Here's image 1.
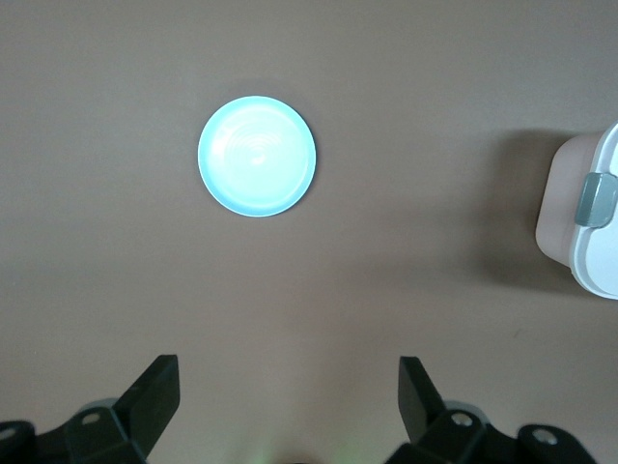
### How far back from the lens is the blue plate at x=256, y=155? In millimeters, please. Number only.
593

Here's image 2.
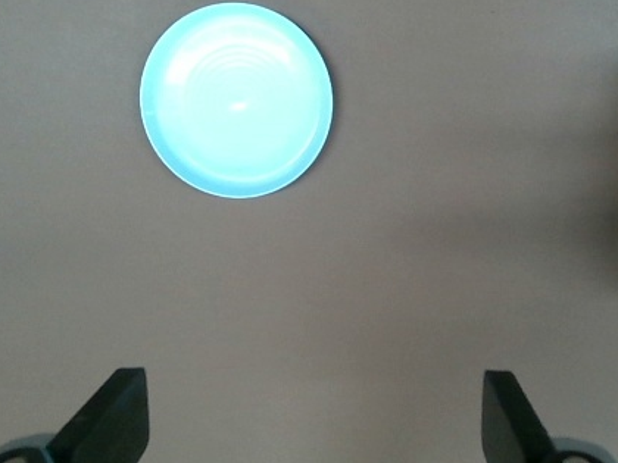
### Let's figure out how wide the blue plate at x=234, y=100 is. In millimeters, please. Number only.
186

